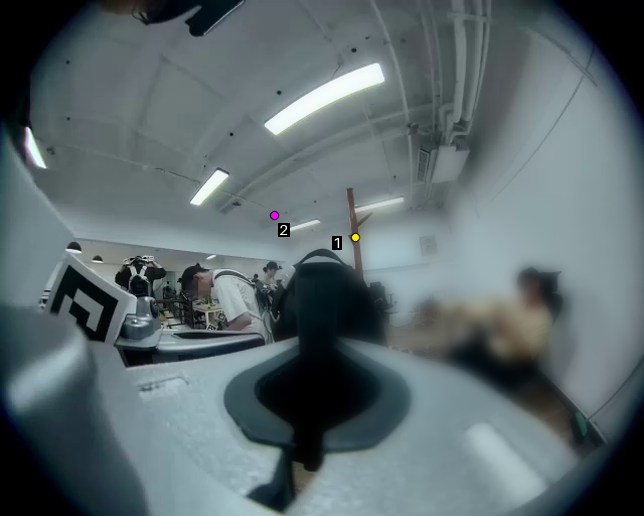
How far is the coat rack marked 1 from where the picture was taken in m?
0.65 m.
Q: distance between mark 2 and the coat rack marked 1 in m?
4.35 m.
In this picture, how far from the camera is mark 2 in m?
4.48 m.
